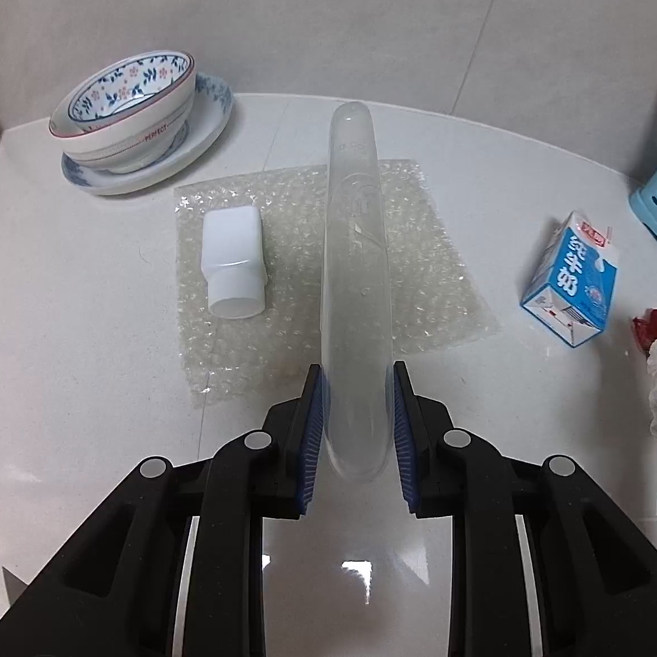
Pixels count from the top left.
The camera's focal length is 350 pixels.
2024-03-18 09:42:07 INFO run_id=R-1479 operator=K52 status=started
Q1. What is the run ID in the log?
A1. R-1479

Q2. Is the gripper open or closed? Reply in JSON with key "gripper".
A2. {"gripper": "closed"}

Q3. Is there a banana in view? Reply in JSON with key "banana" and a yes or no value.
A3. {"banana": "no"}

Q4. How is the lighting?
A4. The scene is lit well enough to see clearly, with some bright reflections on the glossy surface.

Q5. Need to know how long the small white bottle at (233, 261) is before moving on.
A5. Somewhere around 2.9 in.

